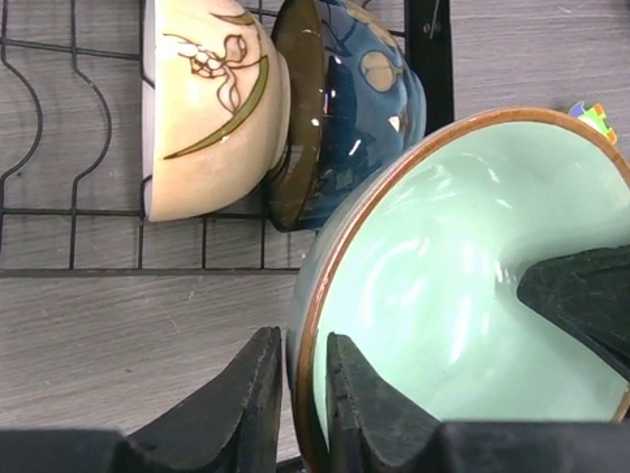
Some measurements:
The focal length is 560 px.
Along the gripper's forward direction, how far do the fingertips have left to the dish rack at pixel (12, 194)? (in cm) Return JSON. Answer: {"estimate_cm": 15.3}
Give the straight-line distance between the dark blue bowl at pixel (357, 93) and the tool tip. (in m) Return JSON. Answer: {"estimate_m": 0.138}
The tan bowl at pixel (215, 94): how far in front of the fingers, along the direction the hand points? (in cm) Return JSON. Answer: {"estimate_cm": 12.4}
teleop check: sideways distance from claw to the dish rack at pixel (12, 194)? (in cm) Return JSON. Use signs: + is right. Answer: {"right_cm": -16.3}
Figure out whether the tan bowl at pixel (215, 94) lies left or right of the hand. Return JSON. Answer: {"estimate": "left"}
